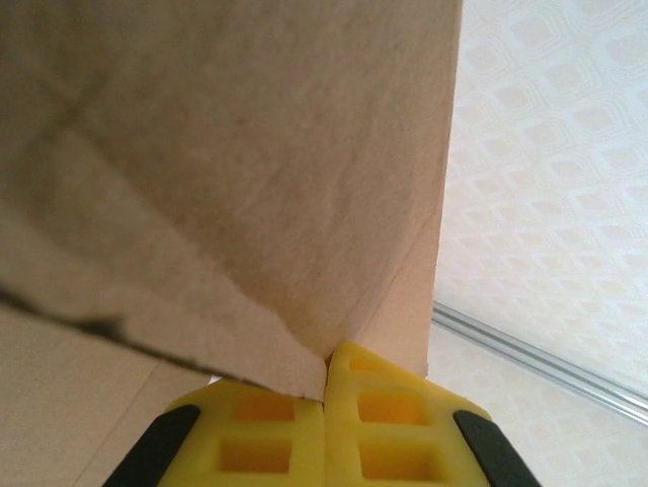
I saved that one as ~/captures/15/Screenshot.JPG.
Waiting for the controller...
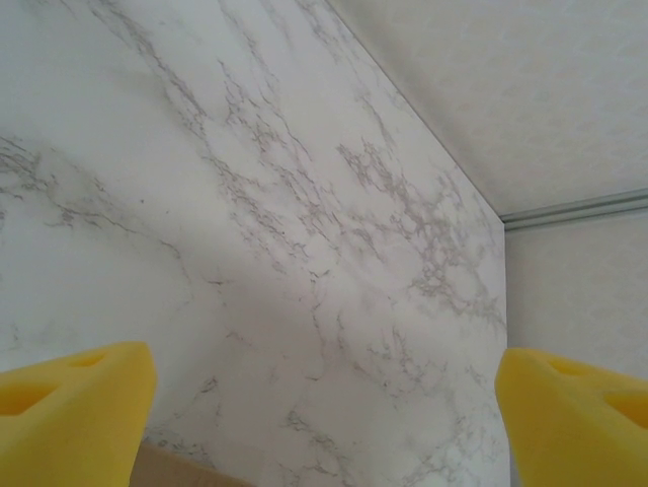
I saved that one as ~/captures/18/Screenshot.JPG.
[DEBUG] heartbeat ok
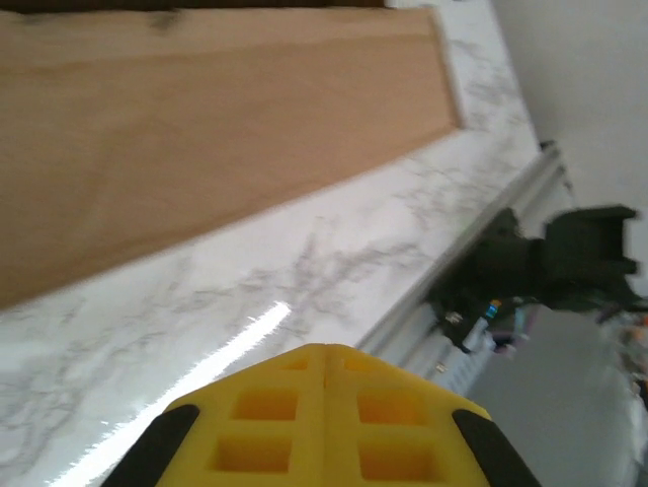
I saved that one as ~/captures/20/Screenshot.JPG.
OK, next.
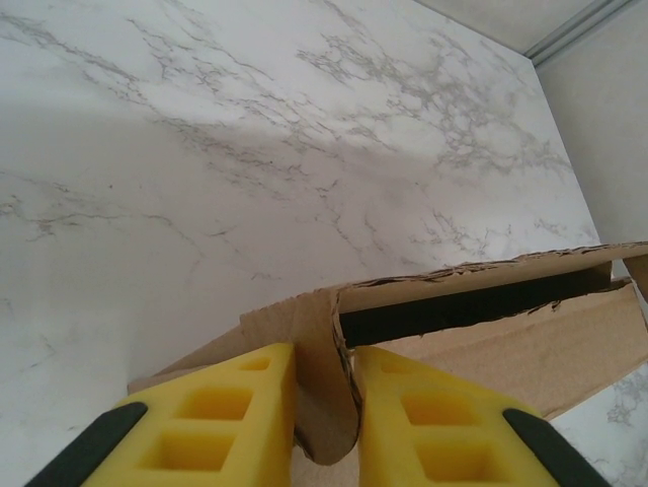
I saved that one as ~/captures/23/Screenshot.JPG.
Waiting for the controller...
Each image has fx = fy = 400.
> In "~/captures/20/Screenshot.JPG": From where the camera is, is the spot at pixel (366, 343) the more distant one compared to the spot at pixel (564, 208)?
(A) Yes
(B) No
(B)
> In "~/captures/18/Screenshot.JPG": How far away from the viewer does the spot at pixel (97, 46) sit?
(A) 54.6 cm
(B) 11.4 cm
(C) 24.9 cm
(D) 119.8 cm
(C)
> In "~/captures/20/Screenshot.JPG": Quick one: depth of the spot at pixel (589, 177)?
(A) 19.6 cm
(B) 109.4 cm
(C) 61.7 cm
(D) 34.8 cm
(C)
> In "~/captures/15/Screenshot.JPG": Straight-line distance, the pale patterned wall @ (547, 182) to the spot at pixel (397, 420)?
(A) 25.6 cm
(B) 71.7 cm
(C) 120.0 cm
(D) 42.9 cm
(D)
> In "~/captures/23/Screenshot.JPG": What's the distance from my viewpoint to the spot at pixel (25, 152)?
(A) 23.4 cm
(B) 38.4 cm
(A)
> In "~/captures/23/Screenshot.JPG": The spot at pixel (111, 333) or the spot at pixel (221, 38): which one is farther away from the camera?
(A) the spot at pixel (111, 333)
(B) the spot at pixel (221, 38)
(B)
